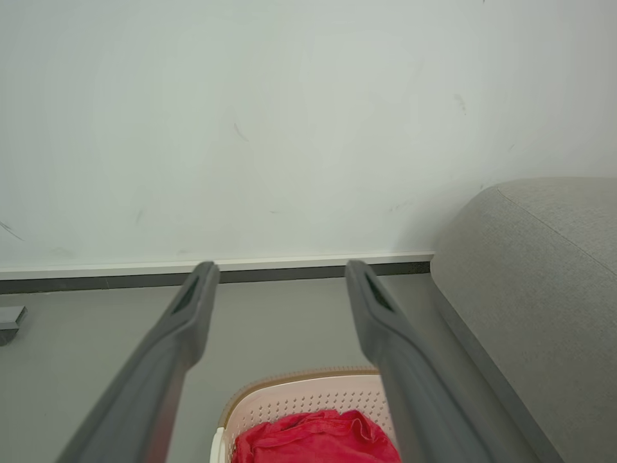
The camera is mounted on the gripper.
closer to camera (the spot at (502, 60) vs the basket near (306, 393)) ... The basket near (306, 393).
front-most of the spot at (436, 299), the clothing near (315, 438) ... The clothing near (315, 438).
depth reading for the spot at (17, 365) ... 52.2 cm.
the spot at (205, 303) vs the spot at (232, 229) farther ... The spot at (232, 229).
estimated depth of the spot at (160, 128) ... 55.0 cm.
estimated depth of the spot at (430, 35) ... 57.2 cm.
